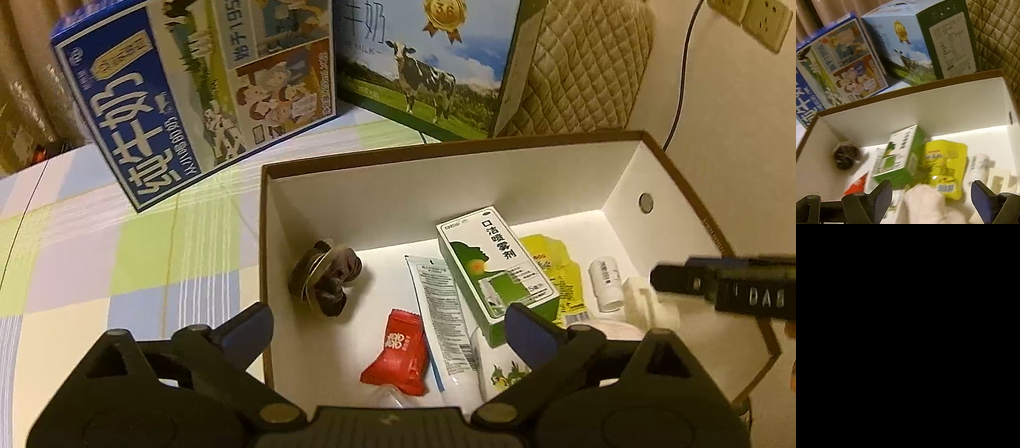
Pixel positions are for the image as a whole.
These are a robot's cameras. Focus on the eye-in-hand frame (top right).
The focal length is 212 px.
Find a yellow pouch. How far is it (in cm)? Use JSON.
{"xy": [945, 165], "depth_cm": 32.8}
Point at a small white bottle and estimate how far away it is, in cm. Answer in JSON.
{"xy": [979, 167], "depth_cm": 30.4}
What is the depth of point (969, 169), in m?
0.328
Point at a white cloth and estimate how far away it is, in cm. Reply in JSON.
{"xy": [932, 217], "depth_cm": 23.2}
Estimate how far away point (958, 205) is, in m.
0.293
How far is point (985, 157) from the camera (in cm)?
30.7
